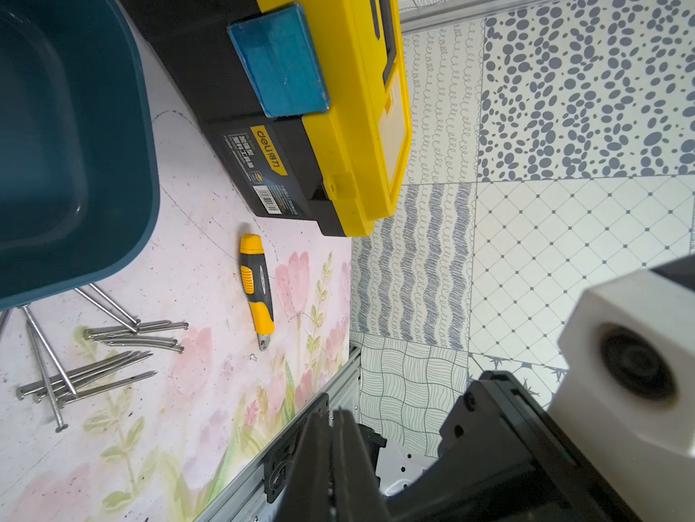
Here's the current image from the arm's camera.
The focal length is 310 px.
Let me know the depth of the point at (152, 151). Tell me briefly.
19.6 centimetres.
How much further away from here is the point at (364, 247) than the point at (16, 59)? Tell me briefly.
That's about 63.3 centimetres.
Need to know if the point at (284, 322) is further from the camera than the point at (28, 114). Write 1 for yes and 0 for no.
1
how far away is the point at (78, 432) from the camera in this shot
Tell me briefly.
22.5 centimetres.
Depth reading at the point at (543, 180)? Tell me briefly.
Roughly 64.7 centimetres.
